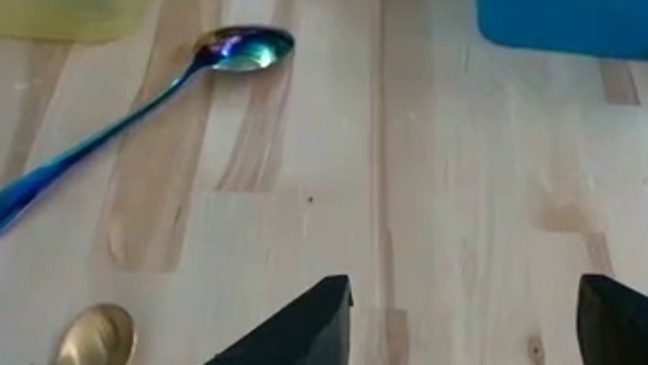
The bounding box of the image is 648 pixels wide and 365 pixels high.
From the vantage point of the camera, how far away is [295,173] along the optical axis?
0.35 m

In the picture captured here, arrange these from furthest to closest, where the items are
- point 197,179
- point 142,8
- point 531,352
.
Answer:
point 142,8 > point 197,179 > point 531,352

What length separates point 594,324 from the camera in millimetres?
94

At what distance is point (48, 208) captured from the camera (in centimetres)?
33.8

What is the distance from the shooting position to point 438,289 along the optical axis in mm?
309

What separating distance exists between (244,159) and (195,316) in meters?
0.09

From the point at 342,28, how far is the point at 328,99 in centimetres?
6.3

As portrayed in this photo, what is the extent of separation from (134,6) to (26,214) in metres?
0.15

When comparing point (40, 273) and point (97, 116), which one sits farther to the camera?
point (97, 116)

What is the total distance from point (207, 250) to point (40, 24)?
0.18 meters

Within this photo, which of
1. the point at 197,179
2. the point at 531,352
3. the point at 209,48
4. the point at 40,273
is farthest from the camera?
the point at 209,48

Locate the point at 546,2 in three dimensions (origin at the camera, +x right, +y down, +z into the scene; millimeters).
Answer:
(135, -109, 374)

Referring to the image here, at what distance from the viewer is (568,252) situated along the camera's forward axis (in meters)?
0.32

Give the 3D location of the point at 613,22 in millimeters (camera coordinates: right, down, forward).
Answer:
(181, -100, 378)

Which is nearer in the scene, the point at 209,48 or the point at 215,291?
the point at 215,291

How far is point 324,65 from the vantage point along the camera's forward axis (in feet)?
1.31

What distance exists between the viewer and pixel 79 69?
0.39 metres

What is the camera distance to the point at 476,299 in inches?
12.04

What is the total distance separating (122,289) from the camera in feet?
1.02

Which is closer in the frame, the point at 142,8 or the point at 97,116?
the point at 97,116

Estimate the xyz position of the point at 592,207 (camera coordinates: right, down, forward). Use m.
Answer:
(0.149, 0.013, 0.336)

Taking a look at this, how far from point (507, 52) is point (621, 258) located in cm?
15.9

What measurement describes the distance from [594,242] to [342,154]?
0.14 m
